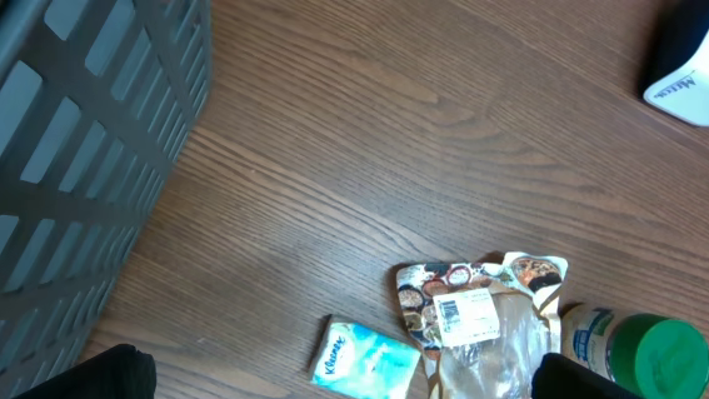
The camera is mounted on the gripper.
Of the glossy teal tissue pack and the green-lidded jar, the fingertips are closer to the glossy teal tissue pack.
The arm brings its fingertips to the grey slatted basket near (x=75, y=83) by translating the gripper 8 cm to the left, 6 cm up and 6 cm forward.
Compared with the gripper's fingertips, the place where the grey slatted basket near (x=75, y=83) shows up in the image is higher.
